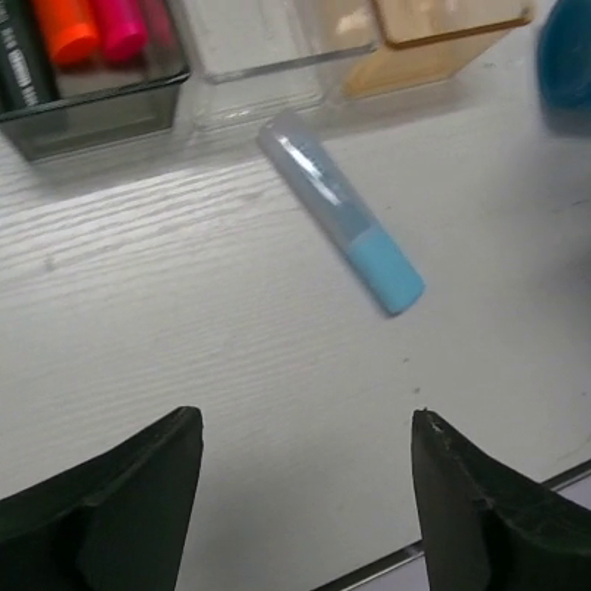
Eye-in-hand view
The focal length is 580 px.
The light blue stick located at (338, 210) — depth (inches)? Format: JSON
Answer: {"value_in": 11.6}
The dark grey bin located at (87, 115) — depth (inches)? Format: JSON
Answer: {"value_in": 8.9}
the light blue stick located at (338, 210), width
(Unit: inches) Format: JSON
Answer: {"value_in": 1.0}
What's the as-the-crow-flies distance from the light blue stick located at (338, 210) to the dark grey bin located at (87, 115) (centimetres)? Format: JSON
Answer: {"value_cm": 12.4}
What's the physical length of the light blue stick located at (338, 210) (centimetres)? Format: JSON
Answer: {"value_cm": 11.9}
